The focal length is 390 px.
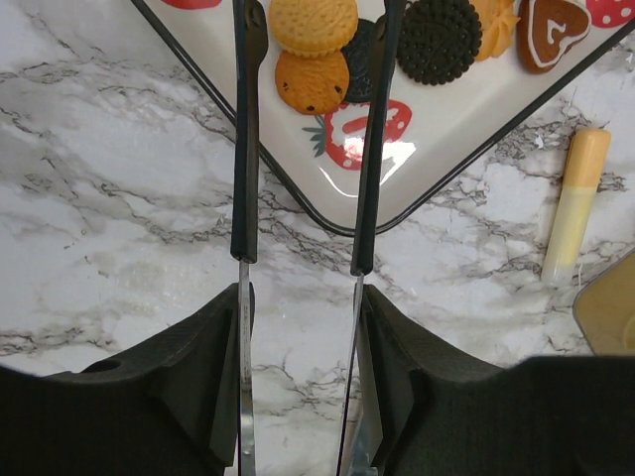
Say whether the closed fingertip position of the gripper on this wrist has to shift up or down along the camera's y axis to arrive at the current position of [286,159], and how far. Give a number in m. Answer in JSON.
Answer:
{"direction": "up", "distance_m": 0.070}

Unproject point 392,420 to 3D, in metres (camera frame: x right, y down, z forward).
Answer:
(0.015, 0.037, 0.079)

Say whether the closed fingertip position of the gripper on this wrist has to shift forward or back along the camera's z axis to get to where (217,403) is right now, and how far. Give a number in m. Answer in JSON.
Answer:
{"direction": "back", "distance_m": 0.050}

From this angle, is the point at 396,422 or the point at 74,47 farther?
the point at 74,47

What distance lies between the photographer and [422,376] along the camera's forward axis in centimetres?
6.2

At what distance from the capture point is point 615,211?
305mm

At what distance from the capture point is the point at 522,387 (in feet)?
0.117

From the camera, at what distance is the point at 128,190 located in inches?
9.17

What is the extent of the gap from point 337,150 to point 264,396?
0.185 m

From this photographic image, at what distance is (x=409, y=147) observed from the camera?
255mm

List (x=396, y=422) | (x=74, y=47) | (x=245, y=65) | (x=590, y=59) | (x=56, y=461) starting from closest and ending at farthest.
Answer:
(x=56, y=461), (x=396, y=422), (x=245, y=65), (x=74, y=47), (x=590, y=59)

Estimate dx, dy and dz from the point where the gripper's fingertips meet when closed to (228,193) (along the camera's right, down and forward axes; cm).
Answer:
(-5.1, -5.0, 9.5)

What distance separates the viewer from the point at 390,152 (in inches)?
9.98

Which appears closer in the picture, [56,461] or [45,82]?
[56,461]

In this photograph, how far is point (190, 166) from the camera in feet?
0.775

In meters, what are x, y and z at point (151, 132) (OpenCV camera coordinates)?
(-0.100, -0.065, 0.227)

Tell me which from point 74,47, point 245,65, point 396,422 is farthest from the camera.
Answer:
point 74,47

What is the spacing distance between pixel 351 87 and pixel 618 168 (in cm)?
22.5

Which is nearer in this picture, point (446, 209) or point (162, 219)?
point (162, 219)

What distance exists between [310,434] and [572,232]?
0.252 meters

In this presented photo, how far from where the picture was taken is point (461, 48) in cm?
22.6

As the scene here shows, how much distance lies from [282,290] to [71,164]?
5.84 inches

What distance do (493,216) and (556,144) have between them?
0.068 metres

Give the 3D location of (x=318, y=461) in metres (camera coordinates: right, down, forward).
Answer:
(-0.001, 0.177, 0.313)

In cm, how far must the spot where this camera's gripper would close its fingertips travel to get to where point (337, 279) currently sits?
12.7

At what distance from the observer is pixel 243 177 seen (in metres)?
0.120

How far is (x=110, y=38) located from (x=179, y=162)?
74mm
